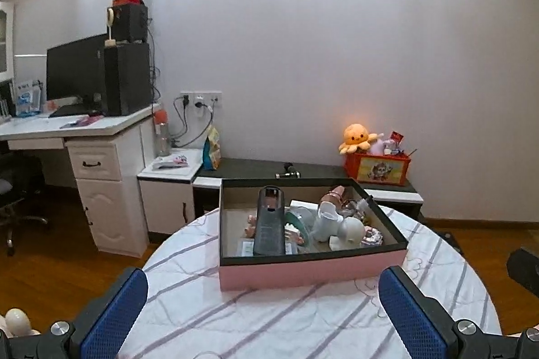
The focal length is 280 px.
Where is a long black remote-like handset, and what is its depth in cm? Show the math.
Position in the image: (271, 205)
Opposite edges: (256, 221), (284, 221)
Apparent size = 284 − 256 = 28 px
Real size ≈ 4.2 cm
Distance = focal length × real size ÷ apparent size = 280 × 4.2 ÷ 28 = 42.0 cm
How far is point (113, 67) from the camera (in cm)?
112.8
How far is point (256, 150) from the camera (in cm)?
161.9
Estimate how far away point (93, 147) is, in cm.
109.8
